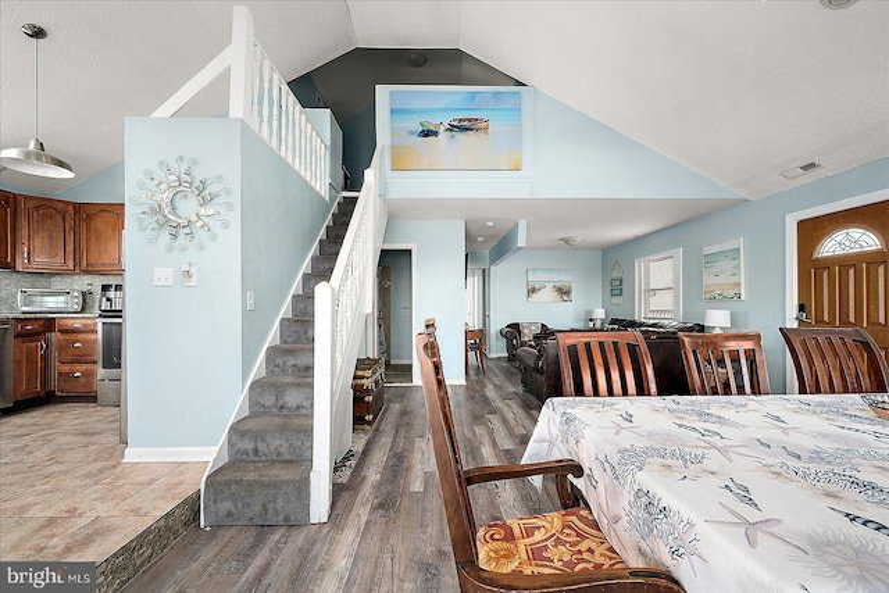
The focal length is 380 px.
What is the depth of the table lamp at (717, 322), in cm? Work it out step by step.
Edges: (703, 321), (731, 321)
Actual size ≈ 32.7 cm
Apparent size = 731 - 703 = 28 px
Distance = focal length · actual size / apparent size = 380 · 32.7 / 28 = 443.8 cm
